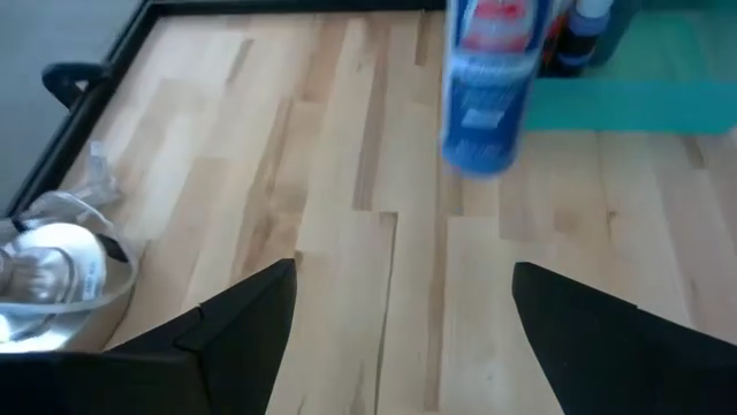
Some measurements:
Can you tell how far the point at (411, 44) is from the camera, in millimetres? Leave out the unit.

430

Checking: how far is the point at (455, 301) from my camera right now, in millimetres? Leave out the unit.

293

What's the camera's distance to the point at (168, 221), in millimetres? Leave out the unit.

355

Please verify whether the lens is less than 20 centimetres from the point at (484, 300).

No.

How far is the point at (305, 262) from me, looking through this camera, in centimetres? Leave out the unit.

32.1

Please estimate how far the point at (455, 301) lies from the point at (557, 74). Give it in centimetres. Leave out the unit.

23.2

